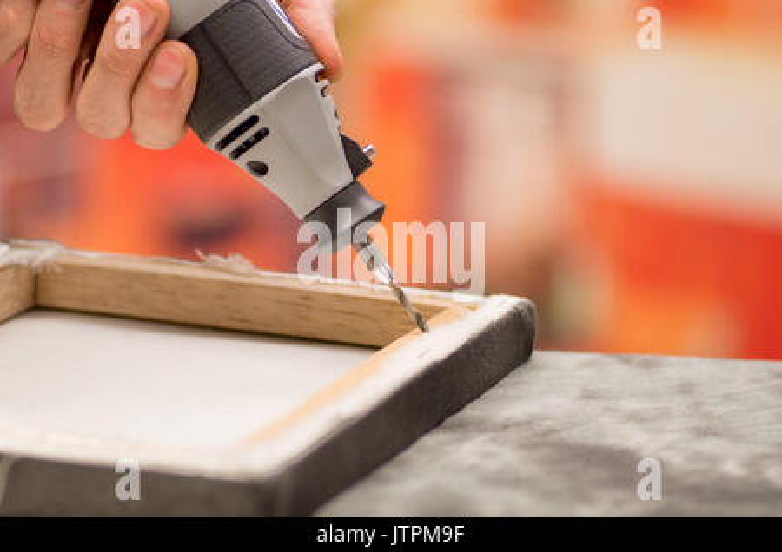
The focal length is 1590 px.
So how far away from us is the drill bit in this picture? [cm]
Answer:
The drill bit appears at a camera distance of 50.2 centimeters.
